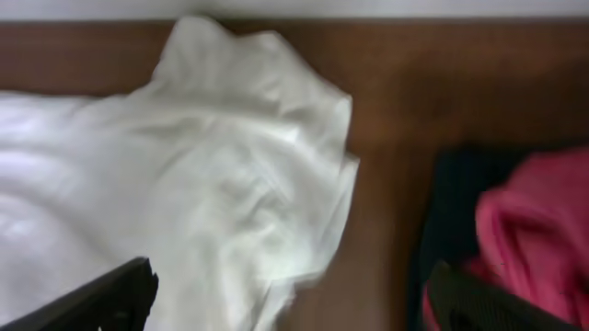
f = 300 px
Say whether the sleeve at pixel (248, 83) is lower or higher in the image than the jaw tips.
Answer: higher
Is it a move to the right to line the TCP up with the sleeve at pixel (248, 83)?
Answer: nope
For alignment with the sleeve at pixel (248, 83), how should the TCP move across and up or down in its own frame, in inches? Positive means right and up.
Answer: [-1.7, 1.0]
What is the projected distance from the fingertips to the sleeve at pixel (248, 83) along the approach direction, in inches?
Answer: 8.4
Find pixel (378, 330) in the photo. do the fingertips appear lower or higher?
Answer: higher
